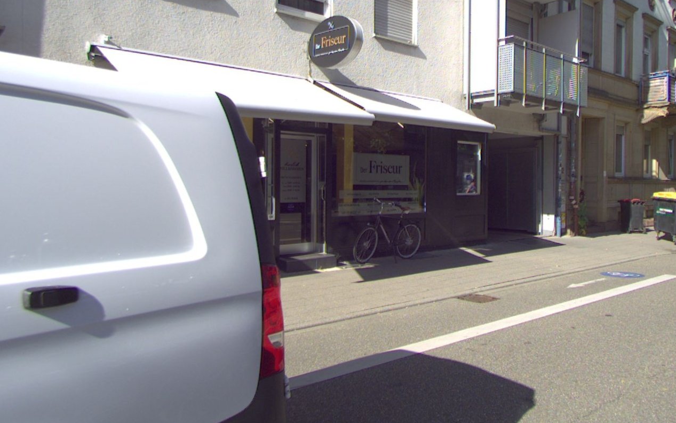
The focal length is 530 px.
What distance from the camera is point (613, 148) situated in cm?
1670

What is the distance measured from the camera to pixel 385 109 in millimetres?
8280

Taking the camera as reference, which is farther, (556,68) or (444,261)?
(556,68)

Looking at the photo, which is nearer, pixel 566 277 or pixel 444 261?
pixel 566 277

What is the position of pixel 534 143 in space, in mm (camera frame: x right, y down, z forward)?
(5830, -1931, 15319)

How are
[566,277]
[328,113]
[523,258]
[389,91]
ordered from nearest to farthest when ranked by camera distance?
[328,113], [566,277], [389,91], [523,258]

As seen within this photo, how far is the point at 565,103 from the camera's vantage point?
12246 millimetres

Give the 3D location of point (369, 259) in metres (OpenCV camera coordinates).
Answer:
(0.63, 0.87, 10.01)

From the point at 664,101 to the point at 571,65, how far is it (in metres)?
6.82

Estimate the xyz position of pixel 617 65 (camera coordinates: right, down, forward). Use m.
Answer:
(9.04, -4.52, 16.61)

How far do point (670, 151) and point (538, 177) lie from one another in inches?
331

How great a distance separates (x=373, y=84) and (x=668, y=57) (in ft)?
49.7

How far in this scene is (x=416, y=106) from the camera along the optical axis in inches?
373

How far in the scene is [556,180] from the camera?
1466cm

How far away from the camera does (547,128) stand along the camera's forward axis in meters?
14.0

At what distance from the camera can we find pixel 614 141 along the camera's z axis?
54.3 ft

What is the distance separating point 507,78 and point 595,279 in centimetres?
443

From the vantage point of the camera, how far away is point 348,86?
30.8 ft

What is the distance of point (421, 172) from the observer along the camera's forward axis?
1147 centimetres

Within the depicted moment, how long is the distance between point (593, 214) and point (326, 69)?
1137 cm

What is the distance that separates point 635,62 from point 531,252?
33.5ft

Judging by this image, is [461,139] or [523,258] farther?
[461,139]

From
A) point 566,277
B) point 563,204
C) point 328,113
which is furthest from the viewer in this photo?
point 563,204
